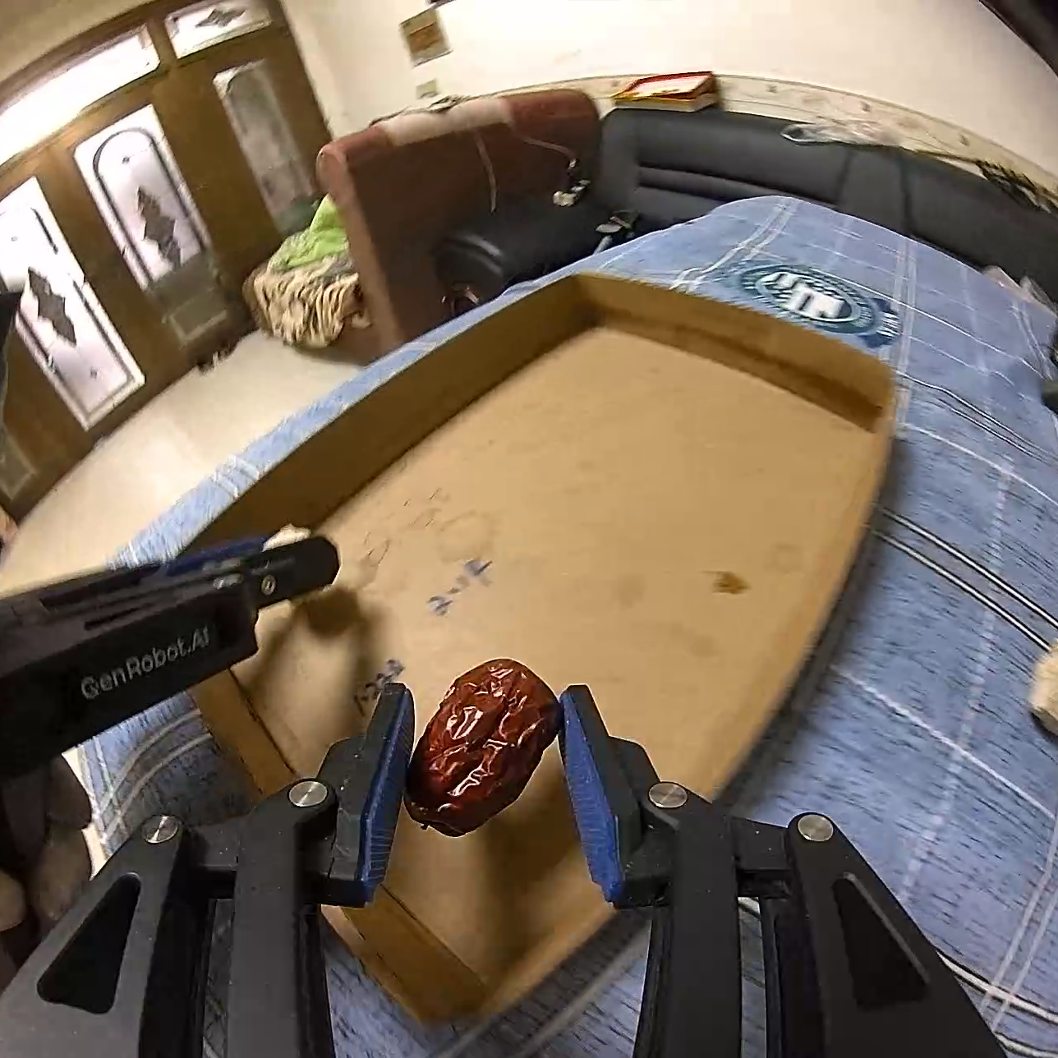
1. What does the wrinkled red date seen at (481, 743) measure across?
1.0 inches
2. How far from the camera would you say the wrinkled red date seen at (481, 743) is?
4.2 inches
